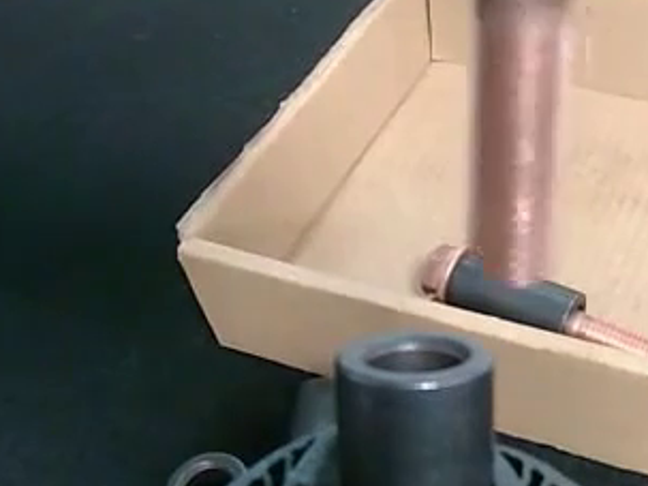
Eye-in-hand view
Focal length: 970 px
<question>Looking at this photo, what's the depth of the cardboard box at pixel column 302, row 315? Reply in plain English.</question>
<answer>About 241 millimetres.</answer>
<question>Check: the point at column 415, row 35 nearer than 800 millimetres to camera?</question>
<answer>Yes</answer>
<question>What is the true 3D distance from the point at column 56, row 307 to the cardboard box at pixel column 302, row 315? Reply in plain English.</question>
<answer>98 millimetres or so.</answer>
